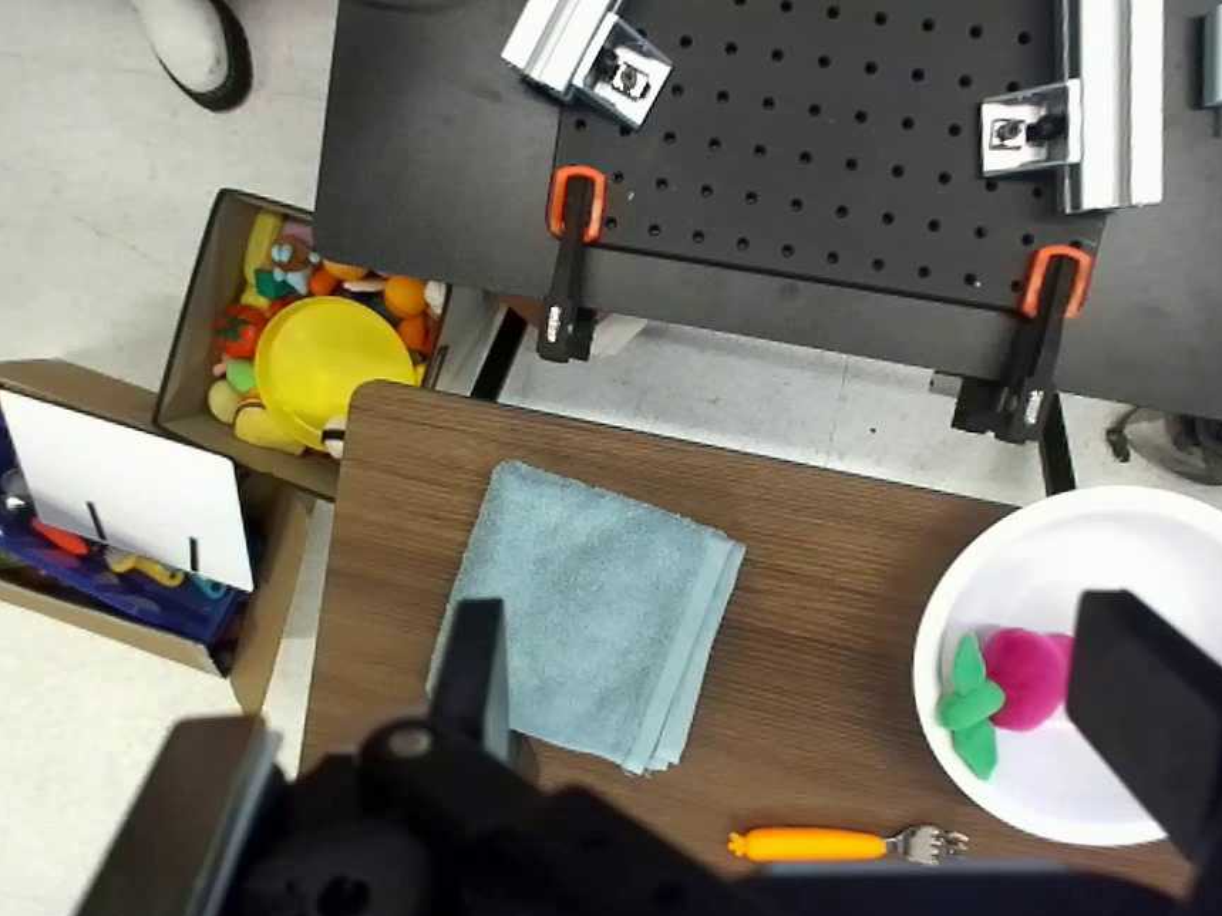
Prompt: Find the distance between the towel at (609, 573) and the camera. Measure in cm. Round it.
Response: 63cm

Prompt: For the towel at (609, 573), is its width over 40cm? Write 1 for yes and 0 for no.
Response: 0

